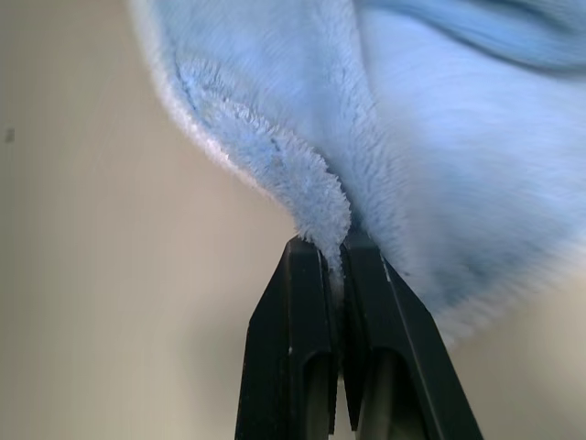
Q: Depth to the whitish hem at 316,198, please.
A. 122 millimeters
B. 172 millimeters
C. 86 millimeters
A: C. 86 millimeters
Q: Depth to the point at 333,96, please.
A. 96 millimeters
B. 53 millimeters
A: A. 96 millimeters
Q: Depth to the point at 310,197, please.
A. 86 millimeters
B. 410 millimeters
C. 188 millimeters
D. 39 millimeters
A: A. 86 millimeters
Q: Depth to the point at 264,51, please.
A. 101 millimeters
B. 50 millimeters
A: A. 101 millimeters
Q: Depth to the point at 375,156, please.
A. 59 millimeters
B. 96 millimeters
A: B. 96 millimeters
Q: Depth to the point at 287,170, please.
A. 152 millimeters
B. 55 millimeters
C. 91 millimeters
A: C. 91 millimeters
